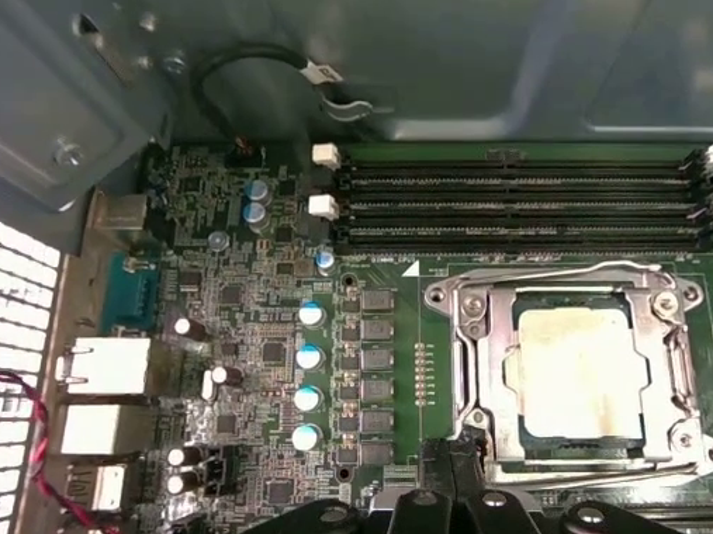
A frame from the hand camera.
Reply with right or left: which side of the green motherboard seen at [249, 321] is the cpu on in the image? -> right
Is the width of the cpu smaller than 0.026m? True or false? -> false
